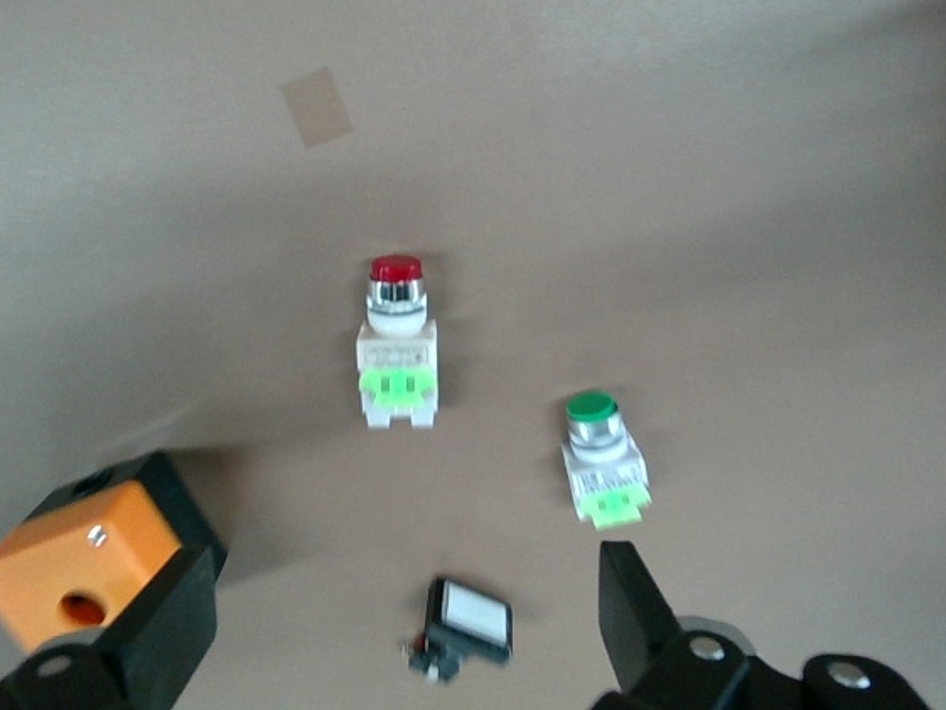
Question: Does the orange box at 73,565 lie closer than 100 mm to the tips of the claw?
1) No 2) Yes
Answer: 1)

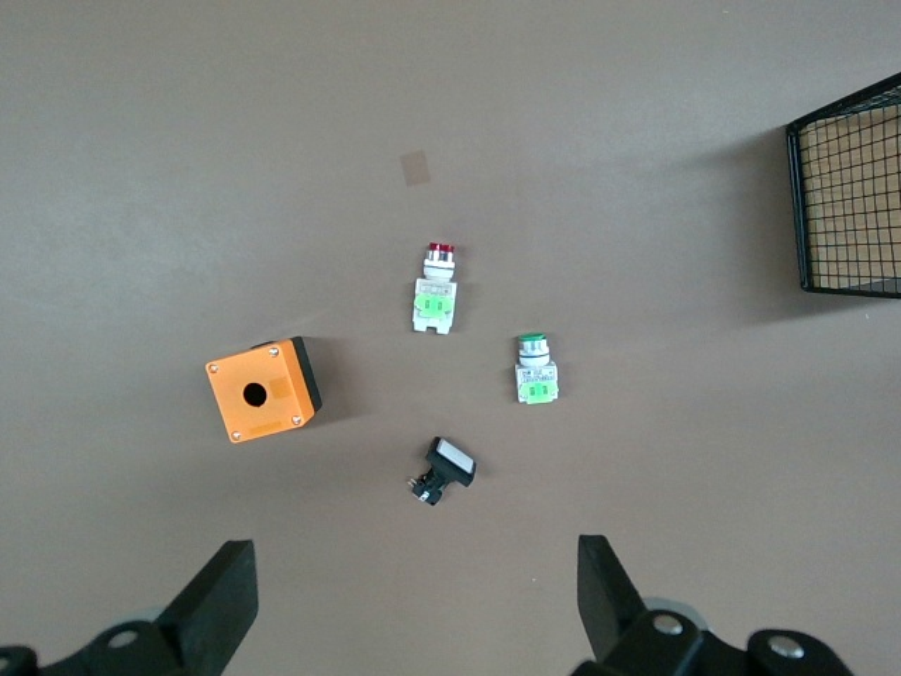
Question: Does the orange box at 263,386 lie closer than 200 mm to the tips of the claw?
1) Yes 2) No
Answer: 2)

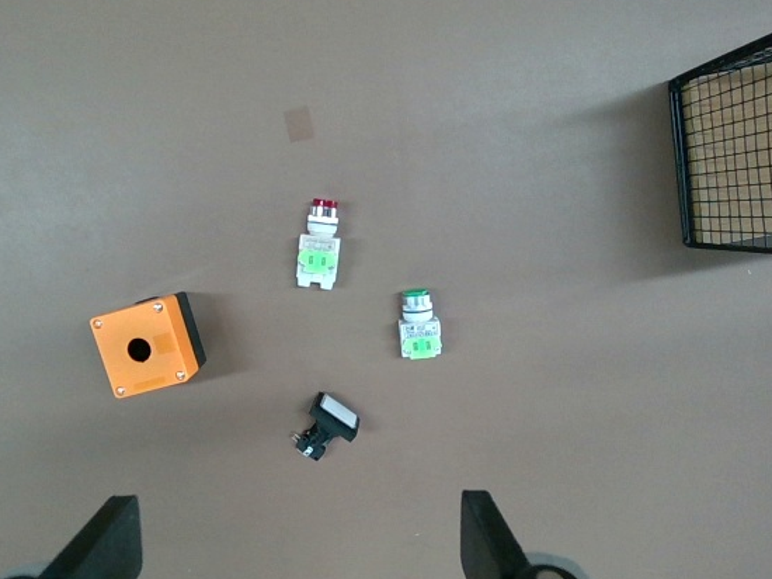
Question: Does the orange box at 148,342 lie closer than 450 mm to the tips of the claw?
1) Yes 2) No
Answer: 1)

